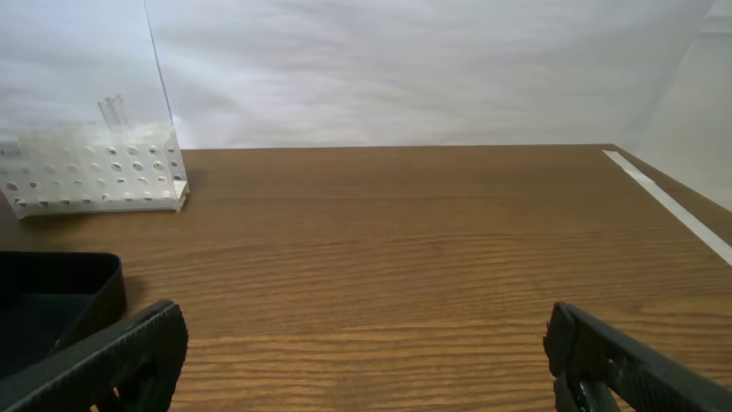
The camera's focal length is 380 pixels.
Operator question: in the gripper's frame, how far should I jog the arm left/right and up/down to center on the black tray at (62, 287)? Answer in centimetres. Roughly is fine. It's 27 cm to the left and 14 cm down.
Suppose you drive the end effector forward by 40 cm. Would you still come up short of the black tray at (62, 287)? Nope
